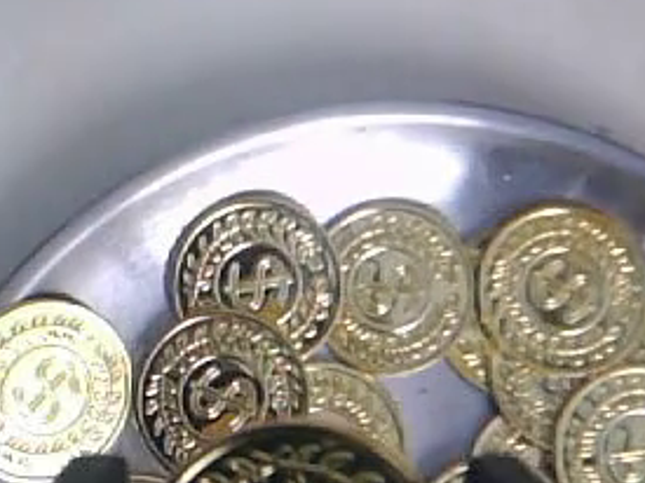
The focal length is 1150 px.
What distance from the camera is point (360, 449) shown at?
12.6 centimetres

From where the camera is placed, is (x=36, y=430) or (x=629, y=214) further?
(x=629, y=214)

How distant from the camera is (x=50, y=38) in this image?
239mm

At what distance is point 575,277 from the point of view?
0.763 feet

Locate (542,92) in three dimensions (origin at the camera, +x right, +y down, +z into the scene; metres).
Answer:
(0.047, -0.032, 0.247)

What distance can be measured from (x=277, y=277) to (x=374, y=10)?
63mm

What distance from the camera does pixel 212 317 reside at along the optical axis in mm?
225

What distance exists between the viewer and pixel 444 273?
23.2 centimetres

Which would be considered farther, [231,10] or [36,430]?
[231,10]

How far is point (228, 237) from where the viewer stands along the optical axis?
0.227 meters

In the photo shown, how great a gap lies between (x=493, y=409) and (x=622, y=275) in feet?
0.122

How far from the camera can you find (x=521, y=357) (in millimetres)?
231

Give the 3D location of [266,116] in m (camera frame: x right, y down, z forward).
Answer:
(-0.012, -0.026, 0.240)

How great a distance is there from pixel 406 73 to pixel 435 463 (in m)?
0.081

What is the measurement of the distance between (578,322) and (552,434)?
0.90 inches

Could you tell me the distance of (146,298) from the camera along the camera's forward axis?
22.5 centimetres

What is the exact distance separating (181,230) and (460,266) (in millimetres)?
56

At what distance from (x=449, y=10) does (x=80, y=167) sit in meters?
0.085

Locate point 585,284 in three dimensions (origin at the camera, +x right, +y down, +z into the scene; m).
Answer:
(0.052, 0.009, 0.232)

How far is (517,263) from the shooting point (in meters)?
0.232
